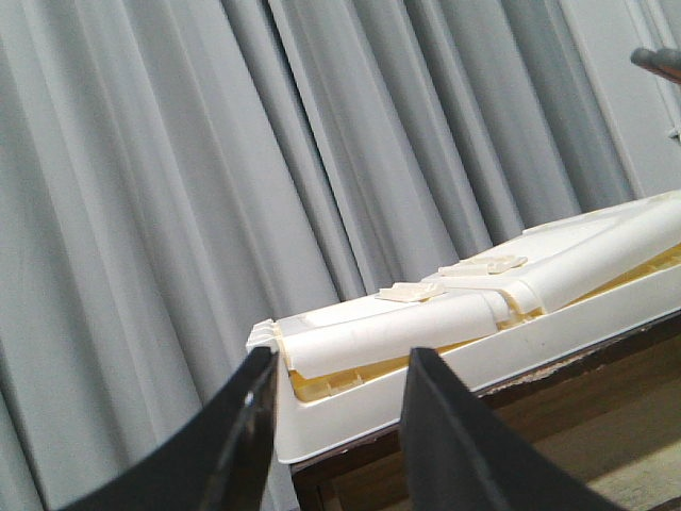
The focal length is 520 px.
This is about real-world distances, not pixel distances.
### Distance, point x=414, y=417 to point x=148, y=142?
roughly 31.4 inches

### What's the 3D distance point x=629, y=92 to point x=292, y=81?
roughly 24.1 inches

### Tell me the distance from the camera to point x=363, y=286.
roughly 33.7 inches

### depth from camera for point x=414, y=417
roughly 4.4 inches

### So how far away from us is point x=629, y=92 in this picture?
roughly 37.9 inches

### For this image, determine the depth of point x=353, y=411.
roughly 12.1 inches

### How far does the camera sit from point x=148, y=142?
roughly 32.3 inches

